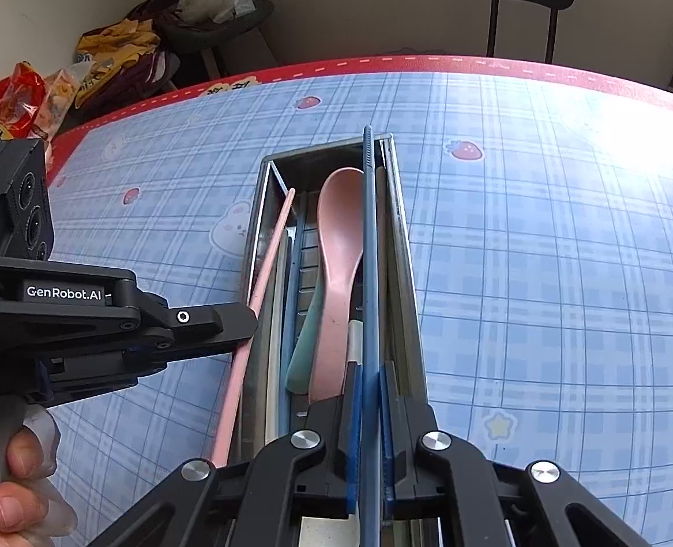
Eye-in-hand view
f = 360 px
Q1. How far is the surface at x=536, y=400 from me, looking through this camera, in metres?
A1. Maybe 0.162 m.

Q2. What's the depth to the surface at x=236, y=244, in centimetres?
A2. About 27.0 cm.

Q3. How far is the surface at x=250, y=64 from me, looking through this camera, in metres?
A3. Around 1.060 m.

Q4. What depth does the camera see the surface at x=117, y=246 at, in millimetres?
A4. That's 314 mm.

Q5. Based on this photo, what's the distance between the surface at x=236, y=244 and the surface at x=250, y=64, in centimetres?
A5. It's about 108.3 cm.

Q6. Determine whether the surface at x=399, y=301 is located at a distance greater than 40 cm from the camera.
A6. No

